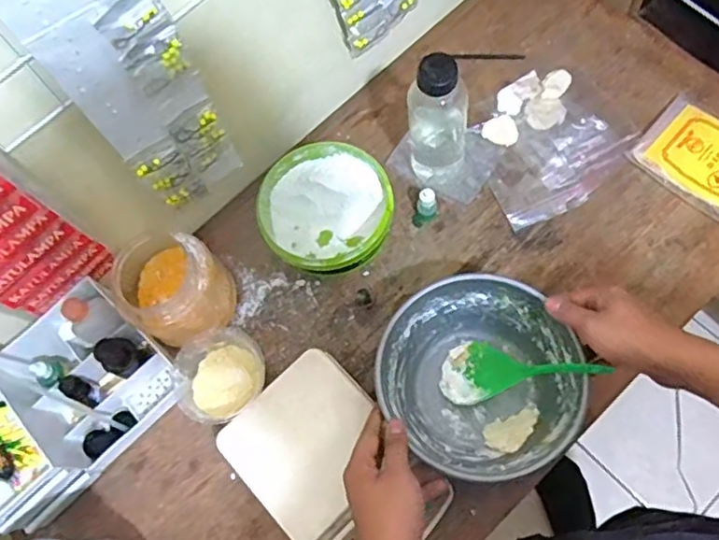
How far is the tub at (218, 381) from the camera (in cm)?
68.7
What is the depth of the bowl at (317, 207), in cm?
73.2
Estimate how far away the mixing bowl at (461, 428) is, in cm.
63.4
